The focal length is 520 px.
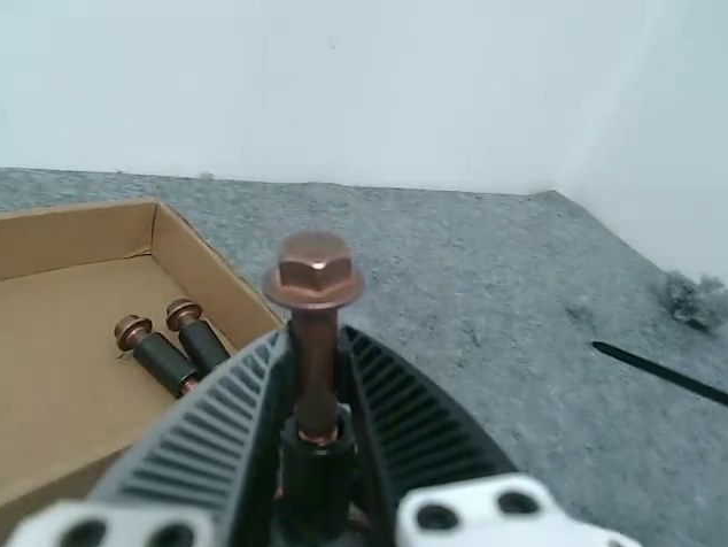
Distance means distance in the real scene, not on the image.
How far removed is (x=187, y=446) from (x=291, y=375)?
3.1 cm

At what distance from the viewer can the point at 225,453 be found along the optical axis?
8.4 centimetres

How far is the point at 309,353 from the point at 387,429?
28 mm

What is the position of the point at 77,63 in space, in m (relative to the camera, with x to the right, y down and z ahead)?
(-0.211, -0.154, 0.383)

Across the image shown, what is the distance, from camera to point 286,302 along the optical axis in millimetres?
106

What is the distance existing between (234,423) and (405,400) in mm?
31

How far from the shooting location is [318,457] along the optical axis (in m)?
0.125

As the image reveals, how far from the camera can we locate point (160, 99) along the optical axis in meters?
0.424

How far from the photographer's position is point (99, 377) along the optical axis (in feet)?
0.800

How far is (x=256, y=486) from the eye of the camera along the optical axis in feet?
0.272

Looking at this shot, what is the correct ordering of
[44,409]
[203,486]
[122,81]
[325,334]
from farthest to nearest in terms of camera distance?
1. [122,81]
2. [44,409]
3. [325,334]
4. [203,486]

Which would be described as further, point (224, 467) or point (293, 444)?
point (293, 444)

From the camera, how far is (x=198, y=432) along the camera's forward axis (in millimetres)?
87

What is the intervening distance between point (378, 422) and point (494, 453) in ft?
0.066

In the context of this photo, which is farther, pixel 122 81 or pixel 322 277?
pixel 122 81

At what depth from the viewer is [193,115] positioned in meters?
0.444

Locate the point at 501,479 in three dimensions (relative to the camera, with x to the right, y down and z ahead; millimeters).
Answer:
(20, 30, 77)
